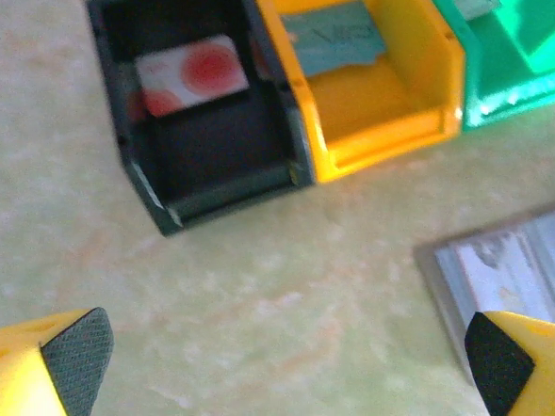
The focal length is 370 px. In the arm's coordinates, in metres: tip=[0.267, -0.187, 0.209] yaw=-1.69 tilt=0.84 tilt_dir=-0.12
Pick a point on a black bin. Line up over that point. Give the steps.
Black bin: pixel (144, 181)
Where the gripper would land: (289, 313)
Error right in the picture: about -0.095 m
Error up in the picture: about 0.080 m
Picture right, in the arm's axes = (cos(yaw), sin(yaw)) = (cos(-1.69), sin(-1.69)) = (-0.119, -0.993)
Picture up, in the arm's axes = (-sin(yaw), cos(yaw)) = (0.993, -0.119)
Move = error right * picture right + error up * picture up = -0.095 * (-0.119, -0.993) + 0.080 * (0.993, -0.119) = (0.091, 0.085) m
New position = tip + move = (0.267, -0.187) + (0.091, 0.085) = (0.358, -0.102) m
Distance to move = sqrt(0.091^2 + 0.085^2) = 0.125 m
Lined up before the move (within 0.02 m)? 0.125 >= 0.02, so no
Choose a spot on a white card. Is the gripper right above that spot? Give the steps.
White card: pixel (192, 74)
Where the gripper would land: (289, 313)
Error right in the picture: about -0.086 m
Error up in the picture: about 0.197 m
Picture right, in the arm's axes = (cos(yaw), sin(yaw)) = (cos(-1.69), sin(-1.69)) = (-0.119, -0.993)
Picture up, in the arm's axes = (-sin(yaw), cos(yaw)) = (0.993, -0.119)
Move = error right * picture right + error up * picture up = -0.086 * (-0.119, -0.993) + 0.197 * (0.993, -0.119) = (0.206, 0.062) m
New position = tip + move = (0.267, -0.187) + (0.206, 0.062) = (0.473, -0.125) m
Distance to move = sqrt(0.206^2 + 0.062^2) = 0.215 m
Lined up (within 0.02 m)? 0.215 >= 0.02, so no
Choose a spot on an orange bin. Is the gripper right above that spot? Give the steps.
Orange bin: pixel (388, 124)
Where the gripper would land: (289, 313)
Error right in the picture: about 0.073 m
Error up in the picture: about 0.133 m
Picture right, in the arm's axes = (cos(yaw), sin(yaw)) = (cos(-1.69), sin(-1.69)) = (-0.119, -0.993)
Picture up, in the arm's axes = (-sin(yaw), cos(yaw)) = (0.993, -0.119)
Move = error right * picture right + error up * picture up = 0.073 * (-0.119, -0.993) + 0.133 * (0.993, -0.119) = (0.123, -0.088) m
New position = tip + move = (0.267, -0.187) + (0.123, -0.088) = (0.390, -0.275) m
Distance to move = sqrt(0.123^2 + (-0.088)^2) = 0.151 m
Lined up (within 0.02 m)? 0.151 >= 0.02, so no
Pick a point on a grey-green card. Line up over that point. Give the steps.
Grey-green card: pixel (332, 39)
Where the gripper would land: (289, 313)
Error right in the picture: about 0.037 m
Error up in the picture: about 0.236 m
Picture right, in the arm's axes = (cos(yaw), sin(yaw)) = (cos(-1.69), sin(-1.69)) = (-0.119, -0.993)
Picture up, in the arm's axes = (-sin(yaw), cos(yaw)) = (0.993, -0.119)
Move = error right * picture right + error up * picture up = 0.037 * (-0.119, -0.993) + 0.236 * (0.993, -0.119) = (0.230, -0.065) m
New position = tip + move = (0.267, -0.187) + (0.230, -0.065) = (0.497, -0.252) m
Distance to move = sqrt(0.230^2 + (-0.065)^2) = 0.239 m
Lined up before the move (within 0.02 m)? 0.239 >= 0.02, so no
